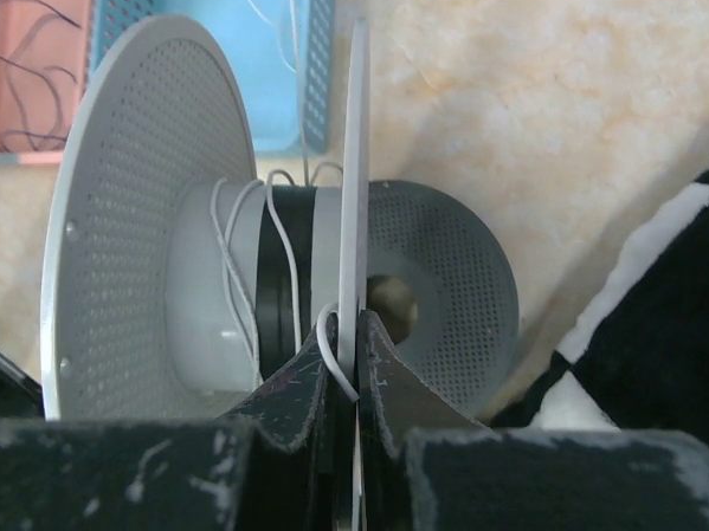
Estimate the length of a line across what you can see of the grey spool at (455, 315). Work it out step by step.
True size ≈ 17.0 cm
Edges: (403, 181), (489, 399)
Size in the image = √((489 − 403)² + (399 − 181)²) = 234 px
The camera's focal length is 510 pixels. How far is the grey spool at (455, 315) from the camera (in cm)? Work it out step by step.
Depth = focal length × true size ÷ size in the image = 510 × 17.0 ÷ 234 = 37.1 cm
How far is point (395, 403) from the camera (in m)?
0.08
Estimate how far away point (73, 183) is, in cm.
11.8
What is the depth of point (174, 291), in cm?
16.4
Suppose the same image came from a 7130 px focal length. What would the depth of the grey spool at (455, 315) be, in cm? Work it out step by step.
Depth = focal length × true size ÷ size in the image = 7130 × 17.0 ÷ 234 = 518.0 cm
